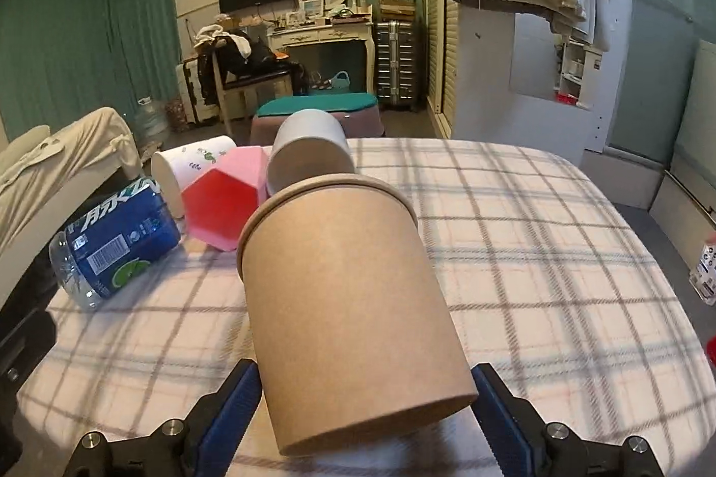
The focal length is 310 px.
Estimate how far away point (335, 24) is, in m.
1.61
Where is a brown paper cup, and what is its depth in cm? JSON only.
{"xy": [359, 351], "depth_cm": 8.3}
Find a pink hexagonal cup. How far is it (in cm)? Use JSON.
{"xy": [228, 192], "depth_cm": 19.9}
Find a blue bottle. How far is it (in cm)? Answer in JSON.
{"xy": [130, 231], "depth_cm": 18.5}
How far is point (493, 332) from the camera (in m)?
0.17
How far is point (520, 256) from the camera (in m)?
0.21
